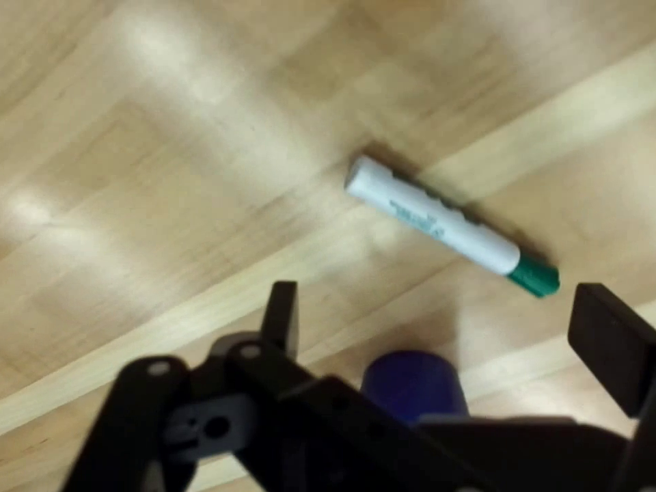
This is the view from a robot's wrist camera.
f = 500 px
What's the camera depth reading for the spot at (528, 238)? Reply in plain English. -> Around 25.3 centimeters.
If I'm looking through this camera, how far away is the cup? Reply in plain English. -> Approximately 27.7 centimeters.
What's the camera's distance to the spot at (383, 97)? Reply in plain English. -> Roughly 22.0 centimeters from the viewpoint.
From this vantage point, how far off is the marker @ (452, 229)? Reply in plain English. -> That's 23.7 centimeters.
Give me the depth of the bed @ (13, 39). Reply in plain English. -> I can't see the bed here.
